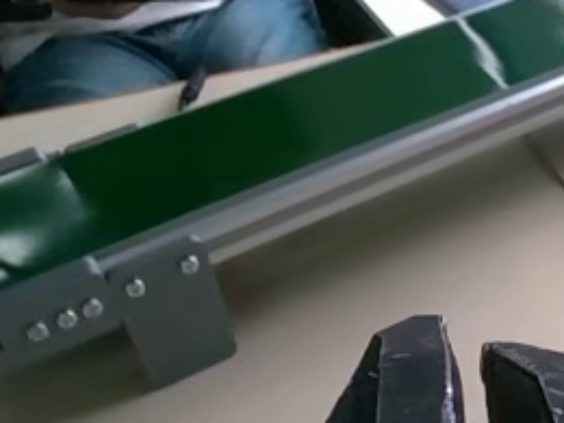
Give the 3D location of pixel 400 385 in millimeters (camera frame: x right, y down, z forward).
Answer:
(11, 16, 79)

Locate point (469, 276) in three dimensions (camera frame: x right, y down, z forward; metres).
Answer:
(0.084, 0.029, 0.379)

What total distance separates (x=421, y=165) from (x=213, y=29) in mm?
583

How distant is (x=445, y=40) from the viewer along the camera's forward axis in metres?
0.420

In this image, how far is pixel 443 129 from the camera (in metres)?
0.359

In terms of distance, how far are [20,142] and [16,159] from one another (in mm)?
131

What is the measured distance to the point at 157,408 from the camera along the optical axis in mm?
338

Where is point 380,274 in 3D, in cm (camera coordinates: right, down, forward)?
(4.5, 2.8, 38.6)

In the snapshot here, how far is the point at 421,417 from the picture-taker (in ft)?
0.241

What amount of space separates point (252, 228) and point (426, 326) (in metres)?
0.244

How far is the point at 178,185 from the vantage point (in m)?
0.349

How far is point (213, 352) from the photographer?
1.135ft

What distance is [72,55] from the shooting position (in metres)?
0.917

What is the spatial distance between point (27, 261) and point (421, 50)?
20.4cm

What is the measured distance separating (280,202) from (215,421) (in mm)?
87

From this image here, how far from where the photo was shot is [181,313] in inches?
13.00

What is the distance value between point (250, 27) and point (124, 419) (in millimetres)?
620

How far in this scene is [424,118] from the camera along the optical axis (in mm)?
365
